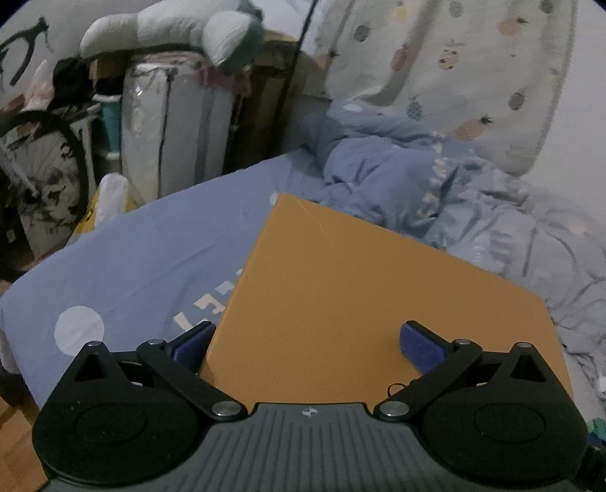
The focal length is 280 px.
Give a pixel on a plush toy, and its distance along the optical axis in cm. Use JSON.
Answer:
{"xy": [181, 34], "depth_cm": 61.5}

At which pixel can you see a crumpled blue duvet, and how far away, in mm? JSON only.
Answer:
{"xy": [435, 189], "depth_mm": 727}

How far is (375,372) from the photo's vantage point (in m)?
0.122

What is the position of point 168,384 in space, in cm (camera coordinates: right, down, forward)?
(-4.1, 3.5, 6.7)

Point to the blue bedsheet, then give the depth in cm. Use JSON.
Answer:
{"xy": [144, 257], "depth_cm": 44.2}

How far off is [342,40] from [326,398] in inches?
55.93

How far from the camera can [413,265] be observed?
18.1 centimetres

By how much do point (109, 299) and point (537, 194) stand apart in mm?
1392

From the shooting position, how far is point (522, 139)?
2.820ft

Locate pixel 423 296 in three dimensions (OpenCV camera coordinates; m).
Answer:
(0.069, 0.023, 0.164)

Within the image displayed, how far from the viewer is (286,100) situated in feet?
3.831

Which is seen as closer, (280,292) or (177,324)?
(280,292)

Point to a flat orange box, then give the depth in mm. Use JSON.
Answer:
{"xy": [341, 302], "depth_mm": 144}

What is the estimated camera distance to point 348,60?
1.059 metres

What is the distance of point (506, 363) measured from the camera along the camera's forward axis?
7.0cm

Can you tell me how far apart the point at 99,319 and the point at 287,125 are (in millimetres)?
1225

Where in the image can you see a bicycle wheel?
(45,159)

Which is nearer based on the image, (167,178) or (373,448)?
(373,448)

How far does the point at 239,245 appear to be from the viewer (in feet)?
1.796

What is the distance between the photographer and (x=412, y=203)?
2.316 ft

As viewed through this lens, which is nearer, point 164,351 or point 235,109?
point 164,351

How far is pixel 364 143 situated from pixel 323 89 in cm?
57.7
